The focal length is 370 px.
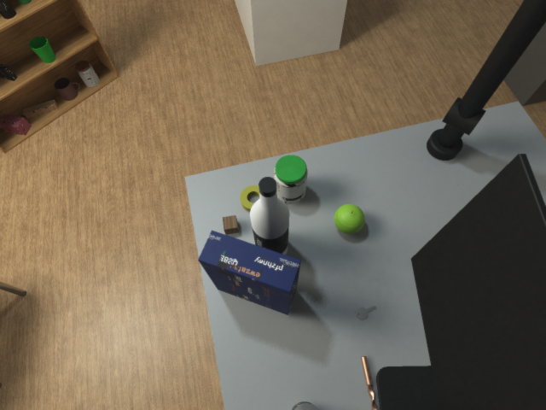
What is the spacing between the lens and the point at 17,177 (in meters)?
1.95

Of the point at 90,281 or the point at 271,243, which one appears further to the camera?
the point at 90,281

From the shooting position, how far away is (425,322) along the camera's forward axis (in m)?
0.69

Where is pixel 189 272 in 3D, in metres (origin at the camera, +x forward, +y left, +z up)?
(1.705, 0.388, -0.312)

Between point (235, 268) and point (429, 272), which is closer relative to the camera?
point (235, 268)

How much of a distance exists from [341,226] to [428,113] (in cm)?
155.4

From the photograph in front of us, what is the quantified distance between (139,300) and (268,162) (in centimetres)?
105.0

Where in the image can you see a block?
(230, 225)

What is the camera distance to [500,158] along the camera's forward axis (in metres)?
0.96

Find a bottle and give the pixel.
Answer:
[270, 218]

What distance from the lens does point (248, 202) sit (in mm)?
901

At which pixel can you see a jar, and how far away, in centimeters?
(291,178), 82.0 centimeters

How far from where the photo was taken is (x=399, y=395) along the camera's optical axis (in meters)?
0.72

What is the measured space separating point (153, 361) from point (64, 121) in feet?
4.79

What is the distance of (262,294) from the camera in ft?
2.28

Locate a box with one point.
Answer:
(251, 272)

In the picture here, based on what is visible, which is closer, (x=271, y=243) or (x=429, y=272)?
(x=429, y=272)

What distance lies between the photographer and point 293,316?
0.80 metres

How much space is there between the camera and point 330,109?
211.1 cm

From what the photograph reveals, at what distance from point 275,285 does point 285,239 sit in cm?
17.0

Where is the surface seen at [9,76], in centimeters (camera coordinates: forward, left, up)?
(184.6, 132.9, 64.9)
